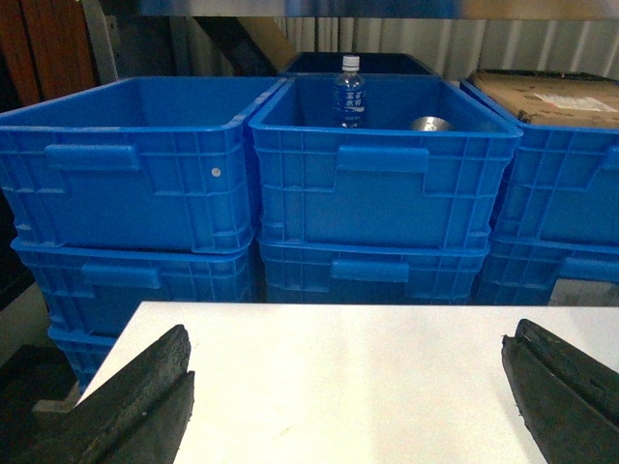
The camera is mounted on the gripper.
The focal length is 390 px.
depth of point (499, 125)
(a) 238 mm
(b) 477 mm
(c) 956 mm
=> b
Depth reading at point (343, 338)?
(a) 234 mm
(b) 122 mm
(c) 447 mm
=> c
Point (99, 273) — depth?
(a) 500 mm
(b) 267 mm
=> a
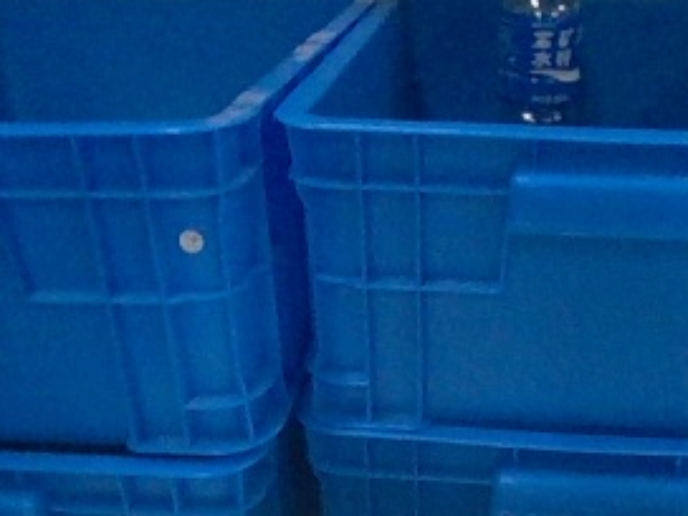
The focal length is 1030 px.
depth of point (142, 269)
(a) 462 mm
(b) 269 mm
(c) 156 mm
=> a
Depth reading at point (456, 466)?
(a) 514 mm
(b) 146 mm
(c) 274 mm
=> a
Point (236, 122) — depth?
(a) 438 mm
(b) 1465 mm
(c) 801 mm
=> a
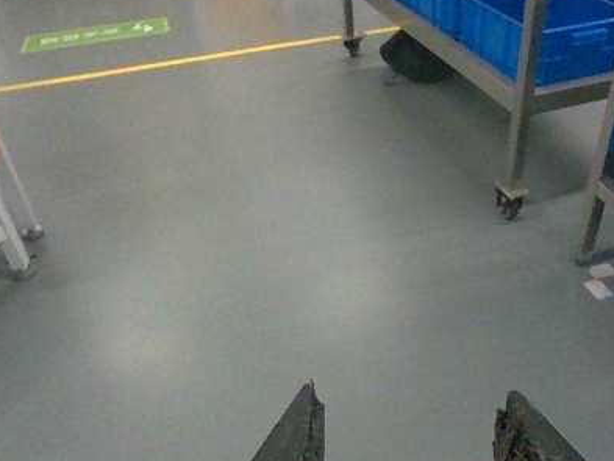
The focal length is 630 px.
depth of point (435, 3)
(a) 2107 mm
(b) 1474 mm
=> a
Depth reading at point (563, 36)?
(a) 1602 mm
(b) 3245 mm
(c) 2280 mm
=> a
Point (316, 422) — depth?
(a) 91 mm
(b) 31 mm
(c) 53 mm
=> a
